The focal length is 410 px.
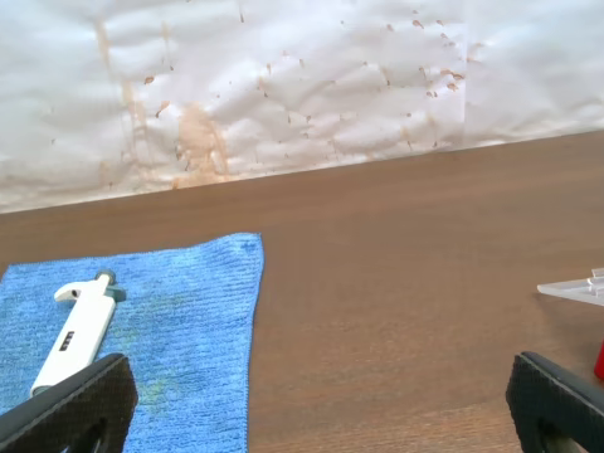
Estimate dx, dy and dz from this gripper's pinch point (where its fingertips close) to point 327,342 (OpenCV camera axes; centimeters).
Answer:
(1.8, 5.7, 22.8)

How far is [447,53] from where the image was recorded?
0.55 meters

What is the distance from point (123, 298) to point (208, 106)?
29.2cm

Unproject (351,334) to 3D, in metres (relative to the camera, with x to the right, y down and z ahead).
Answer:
(0.041, 0.087, 0.329)

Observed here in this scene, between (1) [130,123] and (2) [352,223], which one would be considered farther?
(1) [130,123]

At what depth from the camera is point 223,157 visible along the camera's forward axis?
1.971ft

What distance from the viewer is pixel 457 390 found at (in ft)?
0.90

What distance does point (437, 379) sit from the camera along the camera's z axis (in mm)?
283

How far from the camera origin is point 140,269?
437mm

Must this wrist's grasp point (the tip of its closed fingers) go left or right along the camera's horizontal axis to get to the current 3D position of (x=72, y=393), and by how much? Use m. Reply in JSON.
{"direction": "left", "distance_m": 0.047}

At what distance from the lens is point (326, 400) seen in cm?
28.1

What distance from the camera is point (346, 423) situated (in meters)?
0.26

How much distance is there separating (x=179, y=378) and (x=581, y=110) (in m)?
0.66

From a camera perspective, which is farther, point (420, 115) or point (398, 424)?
point (420, 115)

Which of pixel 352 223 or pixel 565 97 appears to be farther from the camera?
pixel 565 97

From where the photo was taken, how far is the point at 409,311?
34.2cm

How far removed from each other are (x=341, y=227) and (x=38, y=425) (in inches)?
16.06

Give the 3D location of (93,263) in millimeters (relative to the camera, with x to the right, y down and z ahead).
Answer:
(-231, 41, 458)

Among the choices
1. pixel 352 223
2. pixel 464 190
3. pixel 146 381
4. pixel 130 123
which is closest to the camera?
pixel 146 381

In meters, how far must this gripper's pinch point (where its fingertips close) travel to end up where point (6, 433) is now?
0.06

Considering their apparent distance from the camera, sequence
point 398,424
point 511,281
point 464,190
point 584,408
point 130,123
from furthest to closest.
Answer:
point 130,123 → point 464,190 → point 511,281 → point 398,424 → point 584,408

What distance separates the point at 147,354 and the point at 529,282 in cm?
33.1

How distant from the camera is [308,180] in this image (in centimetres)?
58.4

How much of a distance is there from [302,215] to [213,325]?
193 millimetres

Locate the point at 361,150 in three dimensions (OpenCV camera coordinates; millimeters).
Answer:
(90, -113, 607)

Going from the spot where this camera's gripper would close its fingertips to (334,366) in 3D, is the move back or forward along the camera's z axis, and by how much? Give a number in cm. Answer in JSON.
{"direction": "forward", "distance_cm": 20.8}

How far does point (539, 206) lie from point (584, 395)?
44.3 centimetres
